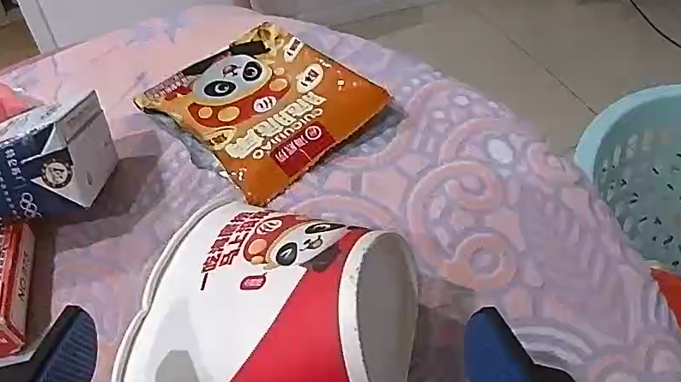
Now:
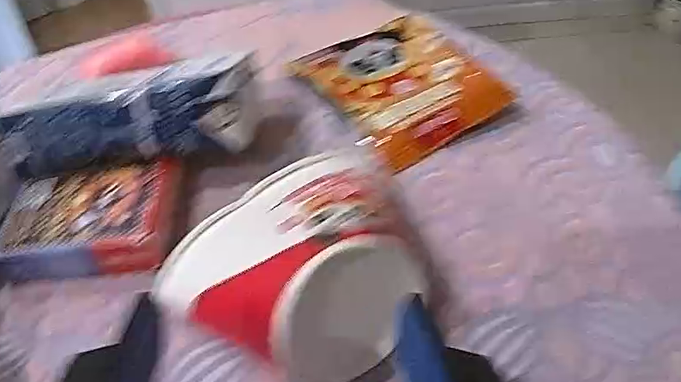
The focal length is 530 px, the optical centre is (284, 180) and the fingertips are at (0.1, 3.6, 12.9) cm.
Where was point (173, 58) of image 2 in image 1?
[23, 108]
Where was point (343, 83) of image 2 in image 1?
[199, 110]
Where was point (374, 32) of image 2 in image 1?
[229, 48]
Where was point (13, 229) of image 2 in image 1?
out of view
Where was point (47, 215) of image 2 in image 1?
out of view
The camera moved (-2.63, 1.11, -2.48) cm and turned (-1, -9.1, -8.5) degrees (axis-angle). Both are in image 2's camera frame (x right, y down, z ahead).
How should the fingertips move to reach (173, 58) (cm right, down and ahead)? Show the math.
In image 1: (23, 108)
Lens distortion: too large to triangulate
Depth ≈ 34.0 cm
Right of the camera ≈ -7.4 cm
Down from the camera ≈ -8.1 cm
Offset = (right, down, depth) − fingertips = (-7.4, -8.1, 34.0) − (0.1, 3.6, 12.9) = (-7.5, -11.7, 21.1) cm
Would closing now pinch that exact spot? no
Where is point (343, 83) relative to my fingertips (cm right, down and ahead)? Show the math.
In image 1: (199, 110)
Lens distortion: small
With the camera's turn undone = (199, 110) rotated by (1, 9.1, 8.5) degrees = (295, 96)
Shift in x = 295 − 343 = -48 px
Pixels from centre = 295 − 284 = 11 px
Depth = (focal length × move right − pixels from centre × move ahead) / shift = (530 × (-2.63) − 11 × (-2.48)) / (-48) = (-1393.9 − (-27.28)) / (-48) = -1366.62 / (-48) = 28.5 cm
Right of the camera = (x − centre x) × depth / focal length = (343 − 284) × 28.5 / 530 = 3.2 cm
Down from the camera = (y − centre y) × depth / focal length = (83 − 180) × 28.5 / 530 = -5.2 cm
Offset = (right, down, depth) − fingertips = (3.2, -5.2, 28.5) − (0.1, 3.6, 12.9) = (3.1, -8.8, 15.6) cm
Would closing now pinch that exact spot? no
